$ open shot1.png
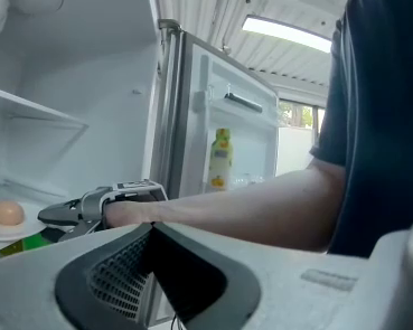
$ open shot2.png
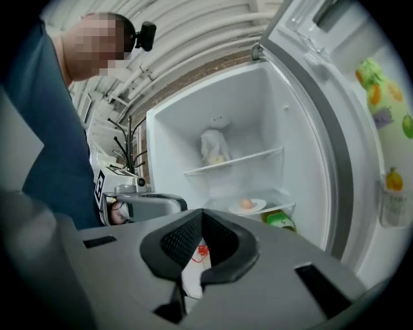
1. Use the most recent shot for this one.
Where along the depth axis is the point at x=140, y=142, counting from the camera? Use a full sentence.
Judging by eye, the point at x=140, y=142 is 44.4 inches from the camera.
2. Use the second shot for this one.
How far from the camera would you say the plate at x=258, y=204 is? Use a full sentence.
The distance from the camera to the plate at x=258, y=204 is 13.4 inches.
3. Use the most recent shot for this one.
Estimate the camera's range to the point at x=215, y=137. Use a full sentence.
The image puts the point at x=215, y=137 at a depth of 18.0 inches.
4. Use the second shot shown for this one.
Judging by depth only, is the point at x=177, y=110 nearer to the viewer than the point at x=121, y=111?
yep
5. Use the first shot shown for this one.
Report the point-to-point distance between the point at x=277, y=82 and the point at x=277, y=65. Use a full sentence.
The vector from the point at x=277, y=82 to the point at x=277, y=65 has a length of 14.1 inches.
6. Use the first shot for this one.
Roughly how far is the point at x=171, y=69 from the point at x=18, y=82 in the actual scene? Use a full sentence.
Measured in 3D, the distance from the point at x=171, y=69 to the point at x=18, y=82 is 17.6 inches.
